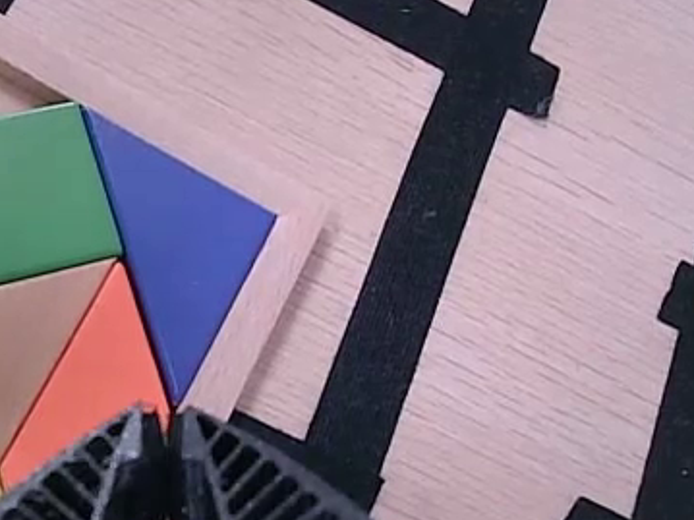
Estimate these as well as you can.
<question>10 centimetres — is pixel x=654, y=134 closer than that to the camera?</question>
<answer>No</answer>
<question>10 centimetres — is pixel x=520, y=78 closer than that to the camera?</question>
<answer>No</answer>
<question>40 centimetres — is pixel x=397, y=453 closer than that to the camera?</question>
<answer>Yes</answer>
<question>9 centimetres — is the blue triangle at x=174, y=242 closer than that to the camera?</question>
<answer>No</answer>
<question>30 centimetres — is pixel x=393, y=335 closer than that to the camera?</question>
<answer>Yes</answer>
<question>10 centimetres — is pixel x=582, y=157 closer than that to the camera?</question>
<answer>No</answer>
